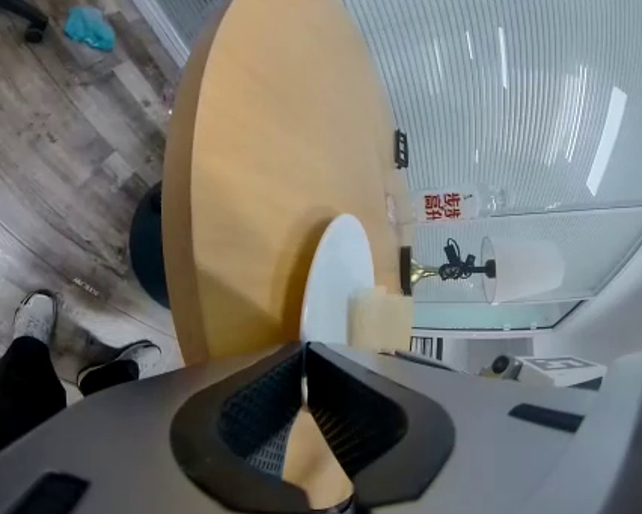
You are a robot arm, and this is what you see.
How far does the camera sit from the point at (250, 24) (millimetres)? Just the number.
91
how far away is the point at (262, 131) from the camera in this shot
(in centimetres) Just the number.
10.6
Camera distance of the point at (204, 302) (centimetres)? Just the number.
7.7
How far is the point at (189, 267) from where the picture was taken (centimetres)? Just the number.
7.5
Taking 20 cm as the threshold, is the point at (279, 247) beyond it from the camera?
nope
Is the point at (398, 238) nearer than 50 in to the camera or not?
yep
